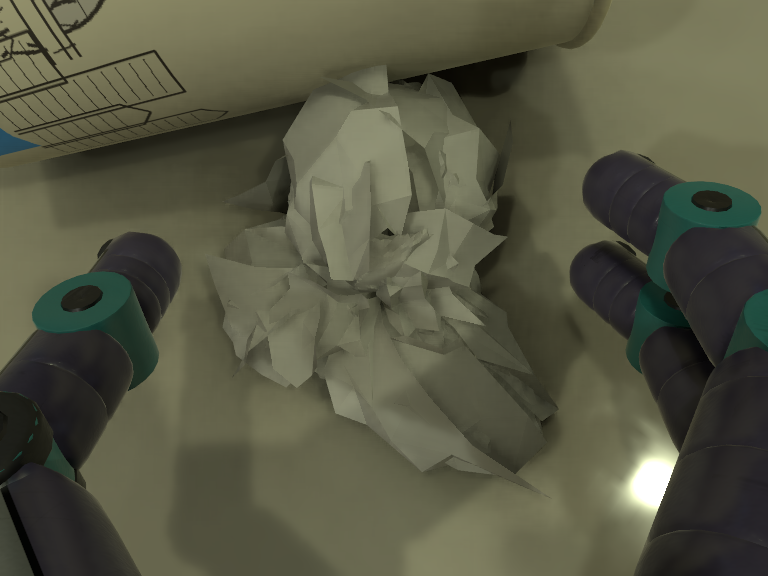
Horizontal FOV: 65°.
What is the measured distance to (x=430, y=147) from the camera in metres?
0.113

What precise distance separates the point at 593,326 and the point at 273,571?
0.092 meters

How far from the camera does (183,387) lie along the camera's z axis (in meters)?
0.143

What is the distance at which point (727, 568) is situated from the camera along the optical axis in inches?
1.88

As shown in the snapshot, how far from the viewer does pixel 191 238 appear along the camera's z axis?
150mm

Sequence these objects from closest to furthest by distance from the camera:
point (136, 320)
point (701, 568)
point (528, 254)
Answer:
1. point (701, 568)
2. point (136, 320)
3. point (528, 254)

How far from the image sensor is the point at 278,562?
0.135m

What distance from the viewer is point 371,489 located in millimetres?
137

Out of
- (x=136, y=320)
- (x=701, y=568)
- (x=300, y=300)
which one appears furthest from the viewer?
(x=300, y=300)

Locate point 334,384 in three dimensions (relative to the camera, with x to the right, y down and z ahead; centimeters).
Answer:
(-1.1, 2.1, 13.2)

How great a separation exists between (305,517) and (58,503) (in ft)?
0.249

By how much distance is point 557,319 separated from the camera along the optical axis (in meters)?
0.143

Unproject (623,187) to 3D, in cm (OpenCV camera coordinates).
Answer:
(4.0, -1.7, 10.1)

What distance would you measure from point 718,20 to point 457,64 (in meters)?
0.081

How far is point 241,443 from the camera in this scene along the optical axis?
0.460 ft

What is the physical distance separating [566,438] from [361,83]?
3.53 inches

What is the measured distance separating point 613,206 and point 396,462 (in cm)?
7.4

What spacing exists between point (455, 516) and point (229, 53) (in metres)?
0.106

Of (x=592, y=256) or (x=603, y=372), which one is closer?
(x=592, y=256)

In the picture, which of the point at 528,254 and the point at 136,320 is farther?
the point at 528,254

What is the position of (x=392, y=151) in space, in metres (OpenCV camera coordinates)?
(0.002, -0.025, 0.110)

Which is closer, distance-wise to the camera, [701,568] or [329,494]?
[701,568]

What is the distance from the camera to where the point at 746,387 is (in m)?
0.063
